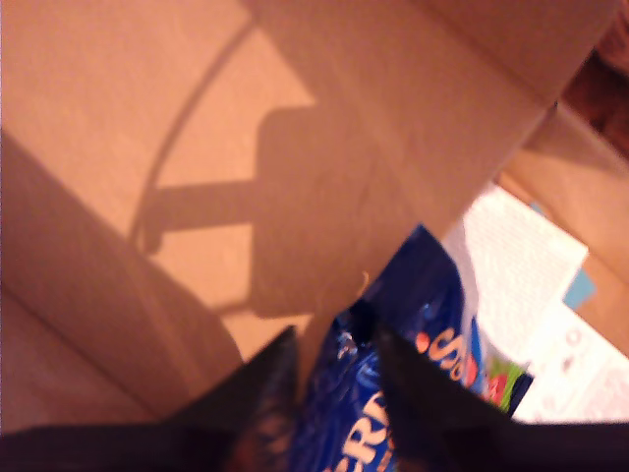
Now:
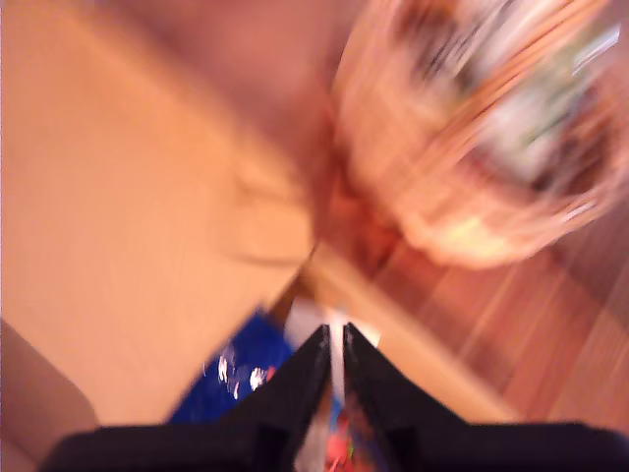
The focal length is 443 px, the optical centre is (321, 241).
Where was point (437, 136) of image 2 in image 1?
out of view
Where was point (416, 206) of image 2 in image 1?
out of view
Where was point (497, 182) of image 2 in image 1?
out of view
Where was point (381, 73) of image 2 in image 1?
out of view
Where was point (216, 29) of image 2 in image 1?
out of view
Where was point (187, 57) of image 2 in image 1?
out of view
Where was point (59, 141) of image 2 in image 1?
out of view
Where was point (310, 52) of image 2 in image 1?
out of view
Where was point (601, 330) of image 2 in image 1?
out of view
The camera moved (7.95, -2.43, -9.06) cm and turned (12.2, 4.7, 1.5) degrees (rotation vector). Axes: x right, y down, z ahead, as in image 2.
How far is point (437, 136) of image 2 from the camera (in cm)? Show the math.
In image 1: out of view, so can't triangulate
Depth ≈ 26.6 cm
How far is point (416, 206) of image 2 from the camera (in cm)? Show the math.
In image 1: out of view, so can't triangulate
Depth ≈ 31.1 cm
